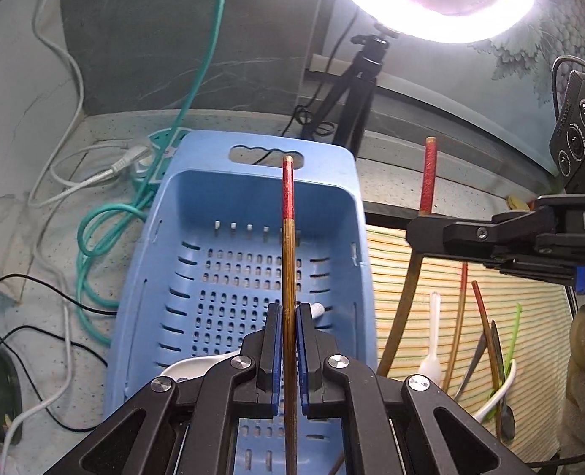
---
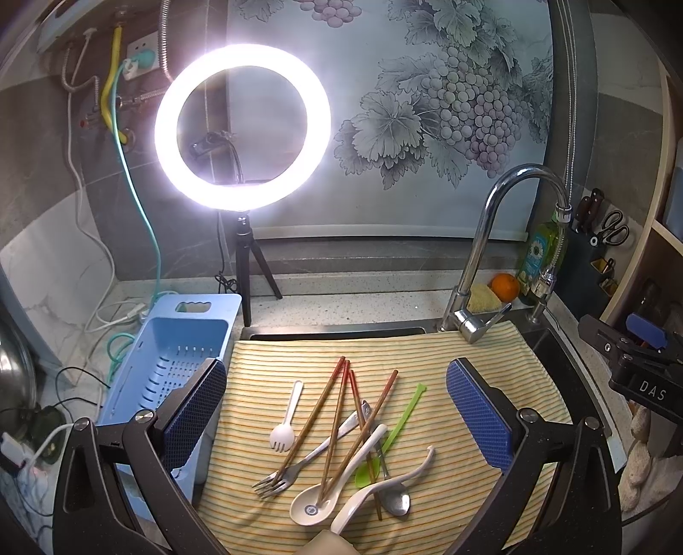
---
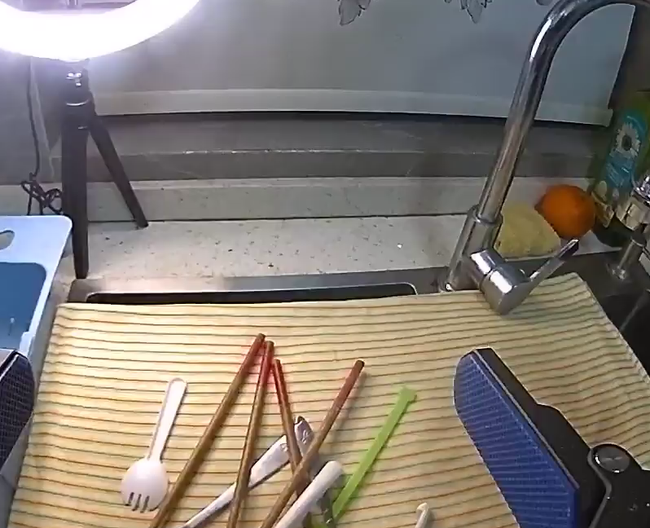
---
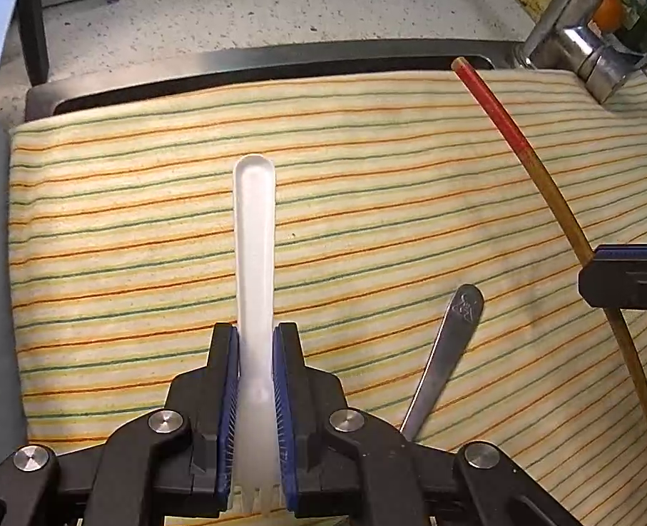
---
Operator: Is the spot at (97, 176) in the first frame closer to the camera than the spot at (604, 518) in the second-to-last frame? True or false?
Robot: false
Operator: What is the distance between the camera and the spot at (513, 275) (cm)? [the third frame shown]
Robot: 45.1
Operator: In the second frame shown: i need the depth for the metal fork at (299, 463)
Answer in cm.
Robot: 26.1
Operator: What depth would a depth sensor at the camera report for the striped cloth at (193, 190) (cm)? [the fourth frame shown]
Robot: 18.3
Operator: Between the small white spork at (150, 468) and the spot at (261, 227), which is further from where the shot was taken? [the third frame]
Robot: spot at (261, 227)
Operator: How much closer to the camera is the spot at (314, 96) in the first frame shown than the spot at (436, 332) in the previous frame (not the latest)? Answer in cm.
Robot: 11.3
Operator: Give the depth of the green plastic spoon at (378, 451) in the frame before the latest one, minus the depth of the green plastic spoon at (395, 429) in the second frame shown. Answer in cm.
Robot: 4.8
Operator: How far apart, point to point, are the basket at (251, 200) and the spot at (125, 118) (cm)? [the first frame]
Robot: 28.1
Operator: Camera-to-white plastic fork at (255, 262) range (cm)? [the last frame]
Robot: 13.0
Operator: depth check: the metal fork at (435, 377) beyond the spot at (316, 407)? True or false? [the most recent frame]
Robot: true
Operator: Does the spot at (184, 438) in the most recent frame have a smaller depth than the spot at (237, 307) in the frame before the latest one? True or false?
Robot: true
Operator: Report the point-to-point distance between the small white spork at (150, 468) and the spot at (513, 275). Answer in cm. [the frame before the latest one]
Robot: 35.0
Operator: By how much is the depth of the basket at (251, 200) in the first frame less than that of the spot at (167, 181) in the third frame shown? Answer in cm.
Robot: 28.7
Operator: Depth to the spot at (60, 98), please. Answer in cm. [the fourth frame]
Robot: 22.4
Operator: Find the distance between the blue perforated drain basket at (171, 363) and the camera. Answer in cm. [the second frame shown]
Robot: 39.5
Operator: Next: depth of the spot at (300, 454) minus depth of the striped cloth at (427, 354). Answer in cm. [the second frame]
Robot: -12.6
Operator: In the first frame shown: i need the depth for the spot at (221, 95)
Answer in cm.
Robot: 32.0
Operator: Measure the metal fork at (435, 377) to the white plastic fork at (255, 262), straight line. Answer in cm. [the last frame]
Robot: 9.8
